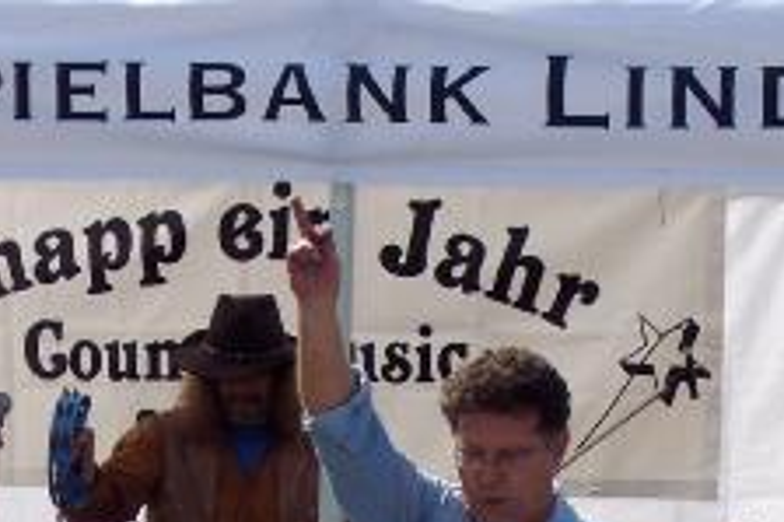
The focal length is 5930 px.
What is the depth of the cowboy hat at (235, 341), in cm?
1310.0
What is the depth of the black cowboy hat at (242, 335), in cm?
1310.0
